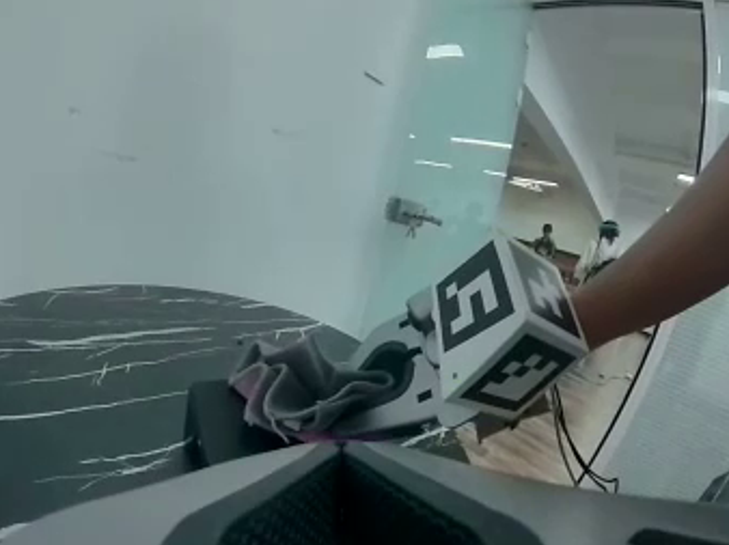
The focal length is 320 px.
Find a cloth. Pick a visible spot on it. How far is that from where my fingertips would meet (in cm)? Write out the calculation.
Where the fingertips would meet: pixel (362, 439), depth ≈ 11.0 cm
Cloth: pixel (294, 390), depth ≈ 25.1 cm
Ahead = object depth - fingertip depth = 25.1 - 11.0 = 14.1 cm
Right of the fingertips ≈ -4.4 cm
Down from the fingertips ≈ 2.7 cm
Total distance = √(ahead² + right² + down²) = √(14.1² + (-4.4)² + 2.7²) = 15.0 cm
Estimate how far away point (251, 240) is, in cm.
85.4
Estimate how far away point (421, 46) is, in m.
0.993
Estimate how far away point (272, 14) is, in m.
0.682
